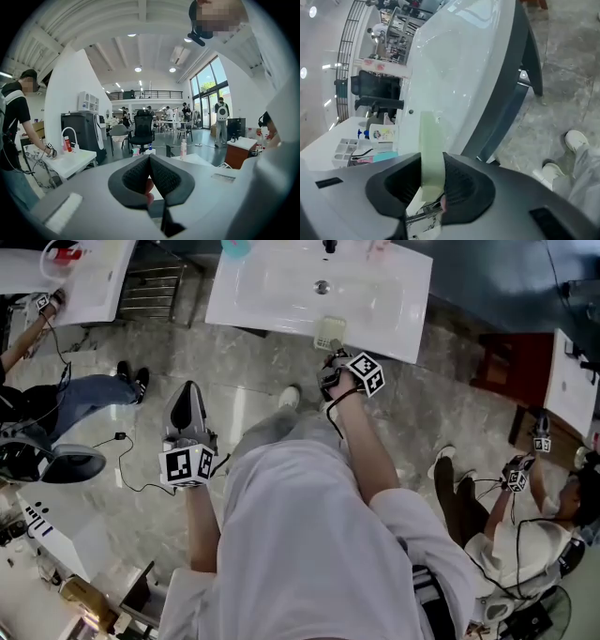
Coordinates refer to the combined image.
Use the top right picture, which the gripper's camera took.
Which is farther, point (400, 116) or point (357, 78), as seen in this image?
point (357, 78)

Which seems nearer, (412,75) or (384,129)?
(412,75)

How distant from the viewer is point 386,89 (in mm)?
1255

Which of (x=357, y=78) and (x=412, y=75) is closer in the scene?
(x=412, y=75)

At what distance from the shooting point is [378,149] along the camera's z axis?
1.314m

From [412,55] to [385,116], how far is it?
1450 mm

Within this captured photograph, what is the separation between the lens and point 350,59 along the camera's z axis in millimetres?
2554

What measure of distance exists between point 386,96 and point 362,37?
4.970 metres

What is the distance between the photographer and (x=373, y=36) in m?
2.049

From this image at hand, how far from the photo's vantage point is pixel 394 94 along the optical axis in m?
1.009

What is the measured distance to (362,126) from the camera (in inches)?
111.24

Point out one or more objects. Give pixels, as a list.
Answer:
- thin green slab (432, 133)

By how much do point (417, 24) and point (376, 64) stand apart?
305.0cm

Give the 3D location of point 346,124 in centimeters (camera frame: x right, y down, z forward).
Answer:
(-398.4, 33.1, 241.6)

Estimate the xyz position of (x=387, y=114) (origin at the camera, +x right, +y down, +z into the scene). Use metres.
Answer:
(-1.089, -0.068, 1.429)

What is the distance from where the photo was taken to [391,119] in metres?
1.467

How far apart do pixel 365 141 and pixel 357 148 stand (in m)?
0.382

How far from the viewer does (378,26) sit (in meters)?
1.800
